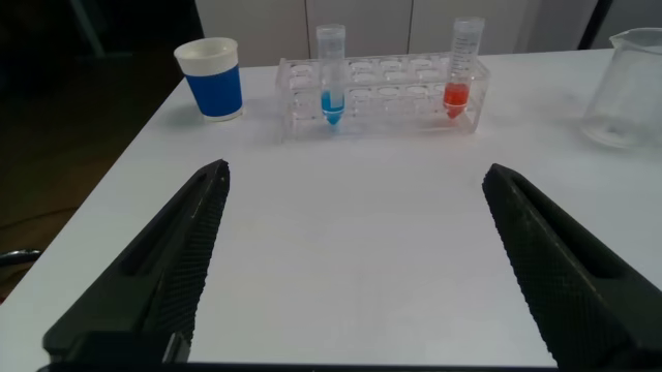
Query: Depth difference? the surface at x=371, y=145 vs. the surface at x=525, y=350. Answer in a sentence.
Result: The surface at x=371, y=145 is farther from the camera than the surface at x=525, y=350 by 18.6 centimeters.
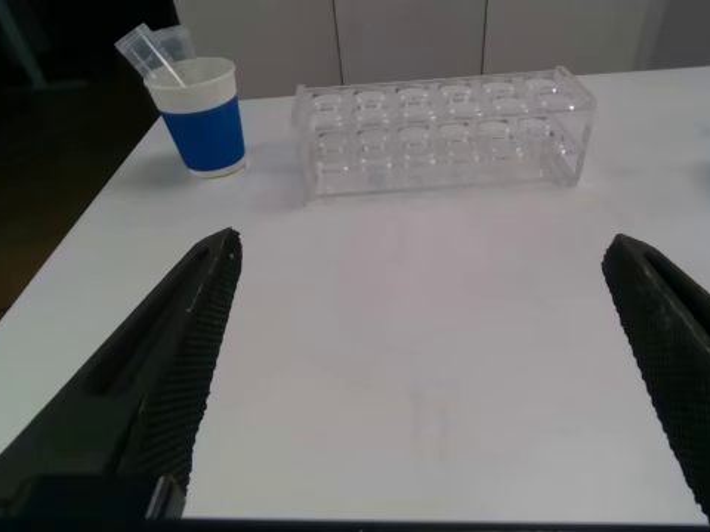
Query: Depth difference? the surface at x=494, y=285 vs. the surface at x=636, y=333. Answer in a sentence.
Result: The surface at x=494, y=285 is farther from the camera than the surface at x=636, y=333 by 21.8 centimeters.
